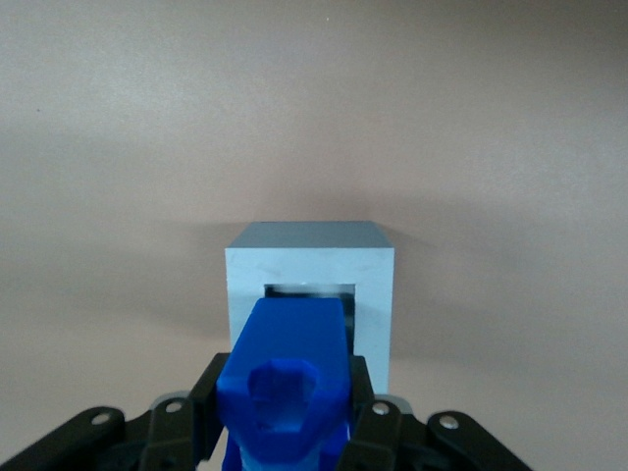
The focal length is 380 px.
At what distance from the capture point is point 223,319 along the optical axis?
0.296 meters

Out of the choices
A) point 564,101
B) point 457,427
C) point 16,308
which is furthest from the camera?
point 16,308

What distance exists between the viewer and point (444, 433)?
9.7cm

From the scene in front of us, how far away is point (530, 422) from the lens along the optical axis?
12.48 inches

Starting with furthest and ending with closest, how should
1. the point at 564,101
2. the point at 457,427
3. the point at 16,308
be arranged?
the point at 16,308
the point at 564,101
the point at 457,427

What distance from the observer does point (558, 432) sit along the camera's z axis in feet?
1.046

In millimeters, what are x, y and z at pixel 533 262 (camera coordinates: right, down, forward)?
(164, 20, 288)

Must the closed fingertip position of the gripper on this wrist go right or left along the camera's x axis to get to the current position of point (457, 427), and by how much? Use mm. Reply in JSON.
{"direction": "right", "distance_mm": 46}

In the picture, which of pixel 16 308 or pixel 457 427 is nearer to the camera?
pixel 457 427

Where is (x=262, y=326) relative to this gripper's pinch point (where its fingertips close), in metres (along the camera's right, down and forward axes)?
(-0.014, -0.015, 0.006)

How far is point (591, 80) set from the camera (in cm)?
26.0

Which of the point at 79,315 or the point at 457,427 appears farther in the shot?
the point at 79,315

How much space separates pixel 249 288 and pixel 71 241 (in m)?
0.169

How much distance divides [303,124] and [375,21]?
0.082 metres

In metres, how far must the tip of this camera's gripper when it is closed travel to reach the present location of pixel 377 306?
0.070

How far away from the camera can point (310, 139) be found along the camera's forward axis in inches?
10.52

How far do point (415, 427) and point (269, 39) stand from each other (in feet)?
0.804

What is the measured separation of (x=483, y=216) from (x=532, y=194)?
0.039 m

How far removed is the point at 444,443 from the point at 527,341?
0.248m

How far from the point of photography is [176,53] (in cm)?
25.5

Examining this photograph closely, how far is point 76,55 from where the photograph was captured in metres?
0.255

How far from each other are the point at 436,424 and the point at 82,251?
280mm

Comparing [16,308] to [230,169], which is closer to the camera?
[230,169]

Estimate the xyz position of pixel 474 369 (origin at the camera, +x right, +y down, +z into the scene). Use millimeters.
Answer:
(127, 109, 306)

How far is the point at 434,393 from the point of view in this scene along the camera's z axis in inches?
12.23

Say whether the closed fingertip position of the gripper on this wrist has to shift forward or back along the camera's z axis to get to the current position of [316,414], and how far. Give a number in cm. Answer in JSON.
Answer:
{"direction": "back", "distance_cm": 4.0}

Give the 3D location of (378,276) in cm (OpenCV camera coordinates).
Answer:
(3.2, 2.2, 20.5)
